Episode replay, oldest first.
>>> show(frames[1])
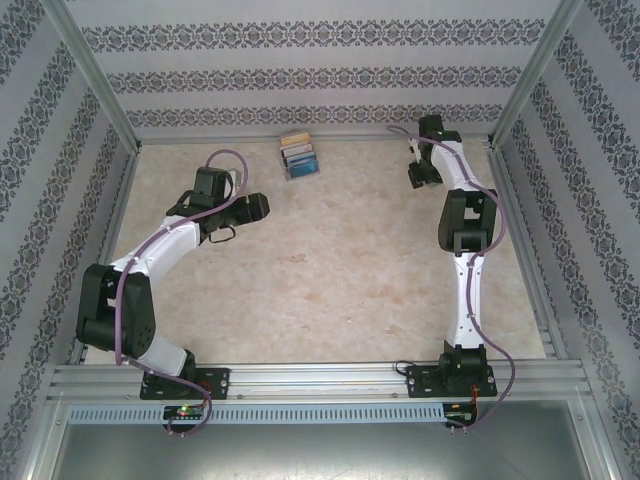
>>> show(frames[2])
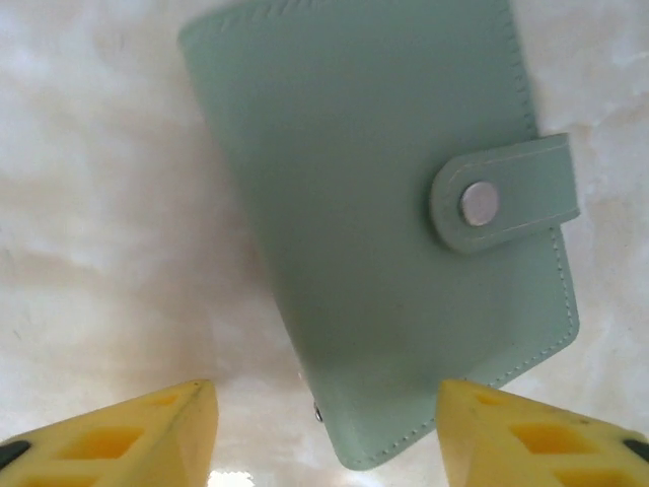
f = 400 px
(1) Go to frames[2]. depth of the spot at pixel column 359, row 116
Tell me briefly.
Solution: 86 mm, roughly.
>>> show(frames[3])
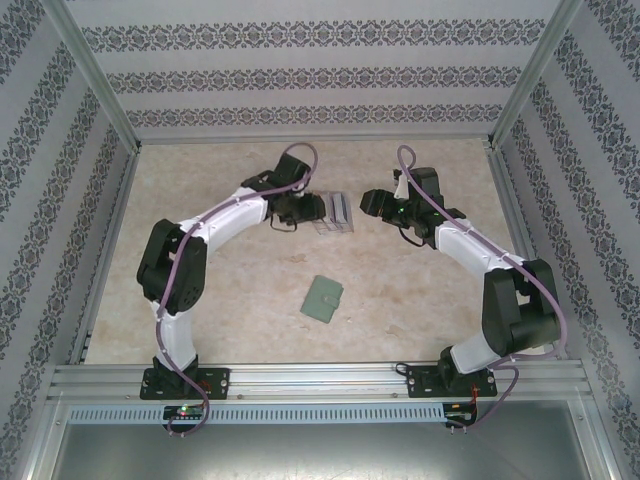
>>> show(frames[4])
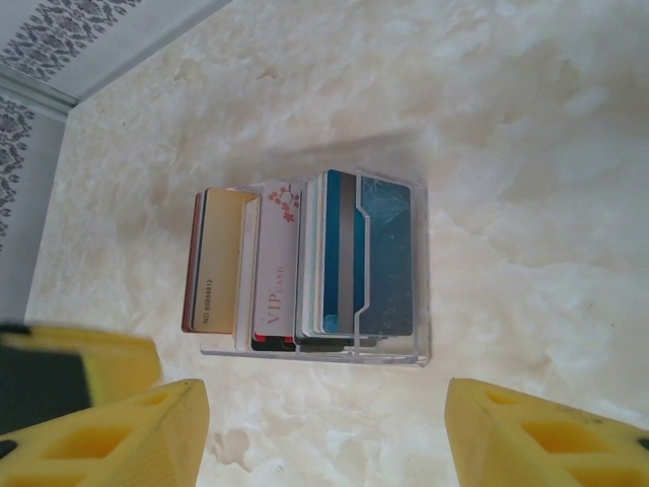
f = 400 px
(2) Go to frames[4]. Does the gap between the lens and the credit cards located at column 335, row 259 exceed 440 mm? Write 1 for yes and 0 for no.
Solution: 0
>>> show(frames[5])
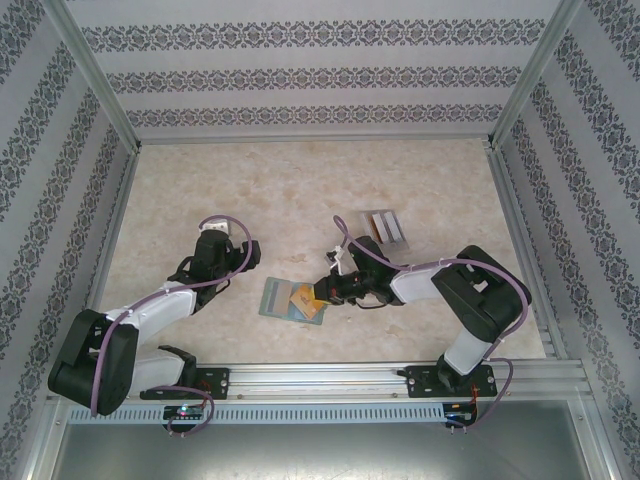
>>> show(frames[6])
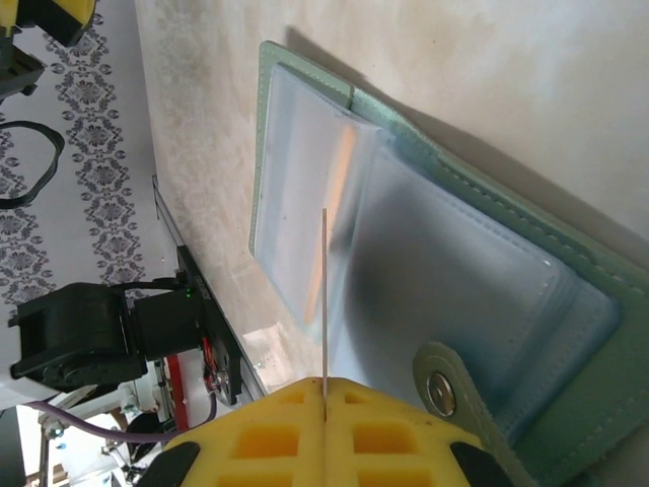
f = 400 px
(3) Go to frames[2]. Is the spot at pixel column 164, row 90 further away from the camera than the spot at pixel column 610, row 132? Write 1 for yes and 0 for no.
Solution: 0
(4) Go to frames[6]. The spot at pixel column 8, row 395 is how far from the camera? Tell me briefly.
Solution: Somewhere near 318 mm.
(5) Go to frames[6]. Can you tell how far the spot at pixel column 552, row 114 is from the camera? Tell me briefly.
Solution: I'd estimate 73 mm.
